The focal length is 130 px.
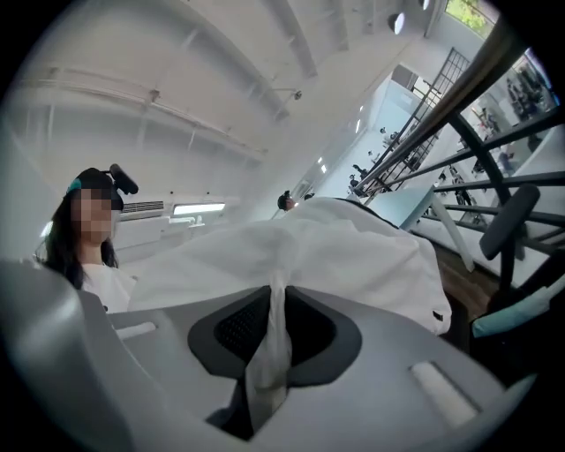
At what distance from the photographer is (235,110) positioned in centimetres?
201.5

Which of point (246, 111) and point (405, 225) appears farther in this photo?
point (246, 111)

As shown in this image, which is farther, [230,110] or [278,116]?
[278,116]

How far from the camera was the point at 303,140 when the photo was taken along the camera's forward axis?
10.279ft

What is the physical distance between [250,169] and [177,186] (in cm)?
193.5

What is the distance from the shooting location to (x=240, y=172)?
334.0 cm

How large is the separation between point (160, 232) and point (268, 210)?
277.3 centimetres

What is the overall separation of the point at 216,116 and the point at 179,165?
1.10 metres

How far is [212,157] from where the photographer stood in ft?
7.93

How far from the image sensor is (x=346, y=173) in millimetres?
6016

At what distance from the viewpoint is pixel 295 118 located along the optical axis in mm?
3028

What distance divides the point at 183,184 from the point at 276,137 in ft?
8.72

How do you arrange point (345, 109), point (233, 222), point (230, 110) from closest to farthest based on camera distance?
point (230, 110) < point (345, 109) < point (233, 222)

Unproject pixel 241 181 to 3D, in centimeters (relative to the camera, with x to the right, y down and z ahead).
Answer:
(-111.7, -118.4, 359.8)

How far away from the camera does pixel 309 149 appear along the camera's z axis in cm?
314.9

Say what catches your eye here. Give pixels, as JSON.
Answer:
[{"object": "white garment", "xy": [290, 257]}]

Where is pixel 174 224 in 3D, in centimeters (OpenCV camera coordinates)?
(-187.5, 2.5, 198.4)

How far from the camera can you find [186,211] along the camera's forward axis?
211.6 centimetres
